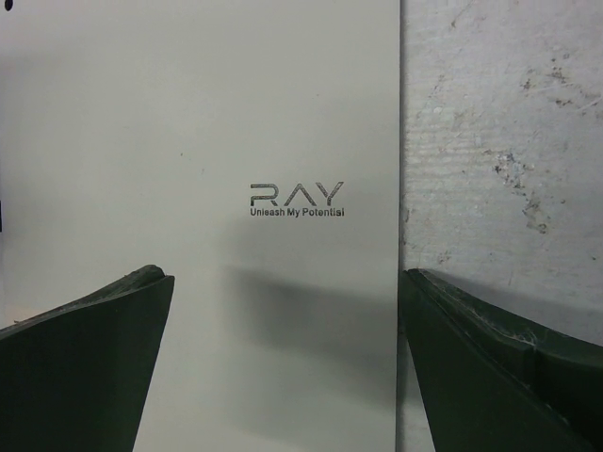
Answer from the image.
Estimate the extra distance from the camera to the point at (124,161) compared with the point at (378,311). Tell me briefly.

5.5 centimeters behind.

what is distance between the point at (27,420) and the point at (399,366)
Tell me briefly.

About 12.2 centimeters apart.

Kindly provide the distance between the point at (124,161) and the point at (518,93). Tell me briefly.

About 18.1 centimeters apart.

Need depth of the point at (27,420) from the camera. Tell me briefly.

7.0 centimeters from the camera.

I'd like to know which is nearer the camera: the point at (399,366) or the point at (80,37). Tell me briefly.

That would be the point at (399,366).

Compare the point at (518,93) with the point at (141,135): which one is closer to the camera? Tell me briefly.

The point at (518,93) is closer.

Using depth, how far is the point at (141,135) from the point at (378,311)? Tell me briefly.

About 14.5 centimeters, straight-line.

